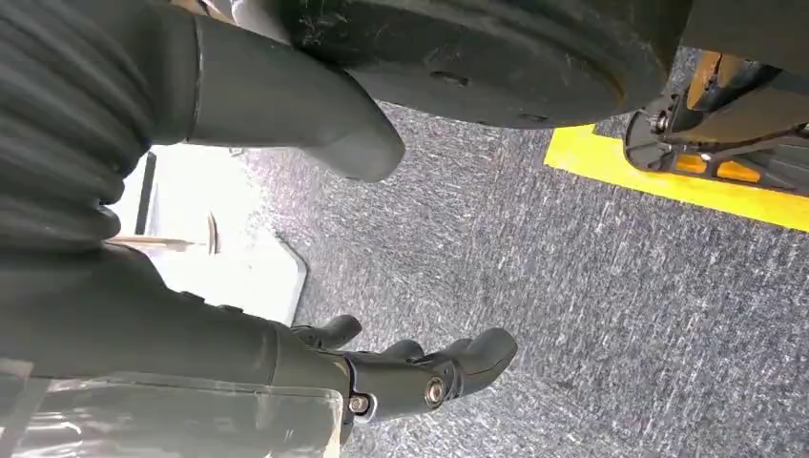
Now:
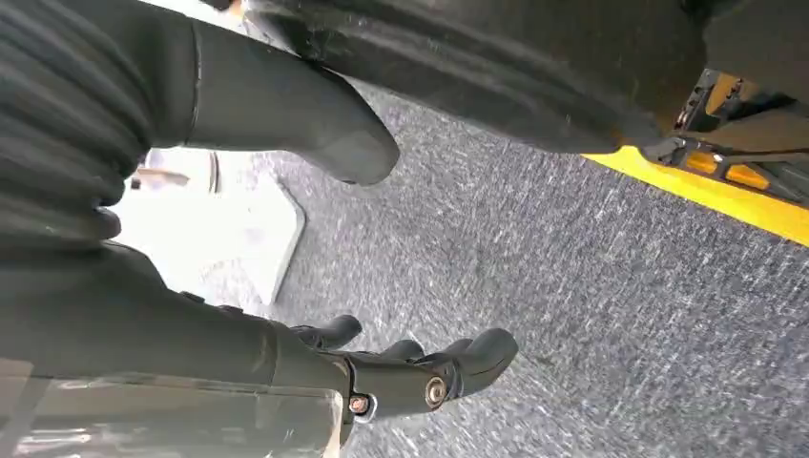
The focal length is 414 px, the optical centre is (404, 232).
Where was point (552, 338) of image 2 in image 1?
[571, 359]
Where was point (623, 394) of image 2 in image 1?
[653, 410]
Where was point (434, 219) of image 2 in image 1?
[435, 254]
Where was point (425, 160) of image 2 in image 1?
[419, 197]
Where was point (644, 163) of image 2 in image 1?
[635, 172]
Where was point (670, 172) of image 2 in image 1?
[661, 177]
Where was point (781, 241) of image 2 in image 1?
[785, 231]
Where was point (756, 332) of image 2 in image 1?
[778, 327]
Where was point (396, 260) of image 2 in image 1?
[401, 299]
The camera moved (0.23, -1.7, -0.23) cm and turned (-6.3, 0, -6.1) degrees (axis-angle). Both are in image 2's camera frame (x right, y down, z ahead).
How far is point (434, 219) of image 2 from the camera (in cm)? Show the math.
In image 1: (435, 254)
Lens distortion: small
With the camera's turn undone = (435, 254) rotated by (6.3, 0, 6.1) degrees = (435, 212)
Disparity in y = 212 - 219 = -7 px, too small to triangulate
Depth by eye ~ 94.0 cm
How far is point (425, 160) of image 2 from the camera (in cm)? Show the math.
In image 1: (419, 197)
Lens distortion: small
With the camera's turn undone = (419, 197) rotated by (6.3, 0, 6.1) degrees = (425, 152)
Disparity in y = 152 - 160 = -8 px, too small to triangulate
Depth by eye ~ 97.9 cm
